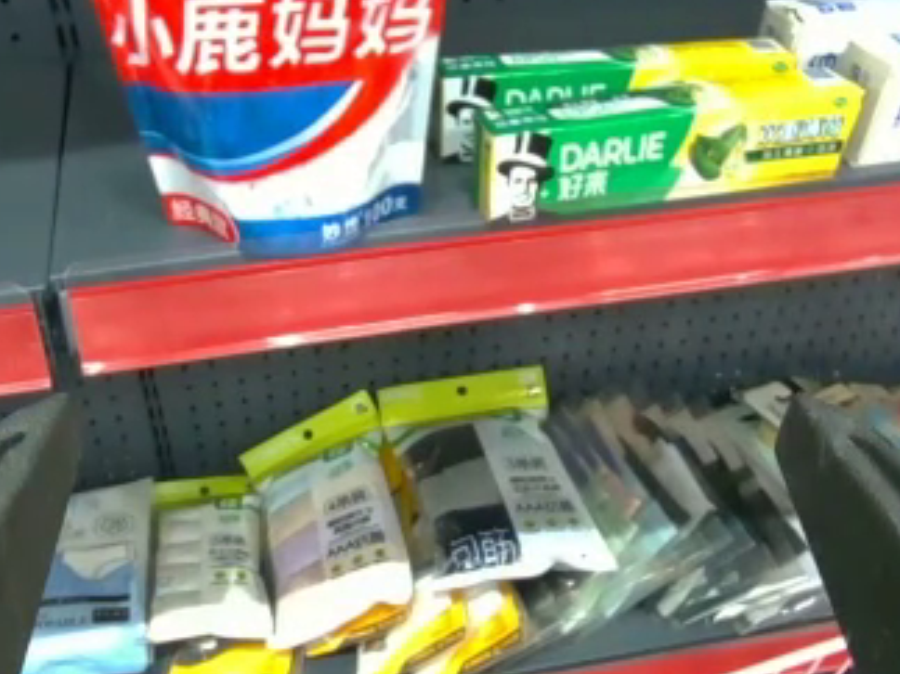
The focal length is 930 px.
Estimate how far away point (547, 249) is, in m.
0.445
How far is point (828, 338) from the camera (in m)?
0.995
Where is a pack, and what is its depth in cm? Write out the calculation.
Position in the image: (274, 51)
Endpoints: (129, 107), (430, 107)
Size in the image = 430 - 129 = 301 px
Actual size ~ 13.1 cm
Distance from the camera = focal length * actual size / size in the image = 930 * 13.1 / 301 = 40.5 cm
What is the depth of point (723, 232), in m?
0.461
